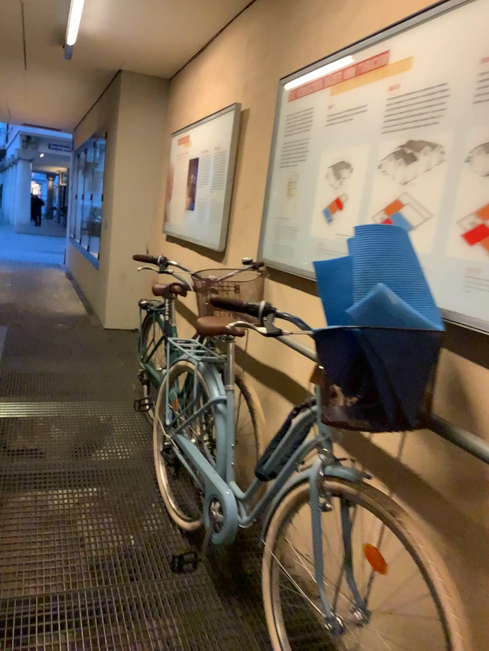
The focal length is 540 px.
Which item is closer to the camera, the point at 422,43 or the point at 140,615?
the point at 422,43

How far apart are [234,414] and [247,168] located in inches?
59.8

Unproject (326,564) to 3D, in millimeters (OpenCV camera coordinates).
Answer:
(244, 729, 1598)

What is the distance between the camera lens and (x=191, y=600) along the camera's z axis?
1906mm

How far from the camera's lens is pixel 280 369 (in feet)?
8.03

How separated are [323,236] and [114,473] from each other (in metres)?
1.62

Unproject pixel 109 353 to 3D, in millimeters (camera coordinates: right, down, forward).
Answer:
(-1218, 320, 4914)

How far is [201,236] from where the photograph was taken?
3.89 metres

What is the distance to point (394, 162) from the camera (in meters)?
1.74

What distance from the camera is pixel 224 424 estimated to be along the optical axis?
206 cm

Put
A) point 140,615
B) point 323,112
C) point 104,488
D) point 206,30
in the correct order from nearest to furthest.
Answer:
point 140,615 → point 323,112 → point 104,488 → point 206,30

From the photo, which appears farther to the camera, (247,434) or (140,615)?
(247,434)

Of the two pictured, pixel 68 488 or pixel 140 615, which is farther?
pixel 68 488

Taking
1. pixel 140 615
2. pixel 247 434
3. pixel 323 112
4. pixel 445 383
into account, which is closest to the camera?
pixel 445 383

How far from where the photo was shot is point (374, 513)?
1.29m

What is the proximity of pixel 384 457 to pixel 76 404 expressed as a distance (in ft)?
8.00

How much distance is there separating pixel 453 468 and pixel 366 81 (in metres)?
1.33

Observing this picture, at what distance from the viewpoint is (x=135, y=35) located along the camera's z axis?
13.4 feet

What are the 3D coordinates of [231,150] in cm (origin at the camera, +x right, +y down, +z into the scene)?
(-7, -106, 339)

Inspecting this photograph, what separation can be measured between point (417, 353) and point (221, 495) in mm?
947

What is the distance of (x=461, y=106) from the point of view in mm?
1465

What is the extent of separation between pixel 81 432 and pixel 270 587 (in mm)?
1876

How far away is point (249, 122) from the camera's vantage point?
3.17m
